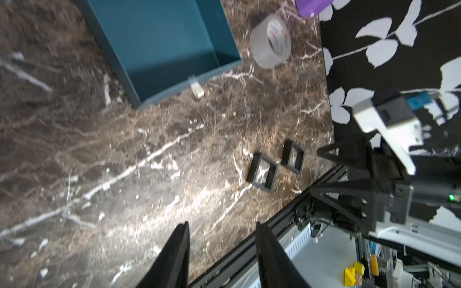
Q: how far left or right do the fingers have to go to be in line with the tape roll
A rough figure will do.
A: right 14 cm
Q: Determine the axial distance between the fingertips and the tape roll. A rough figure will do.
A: roughly 41 cm
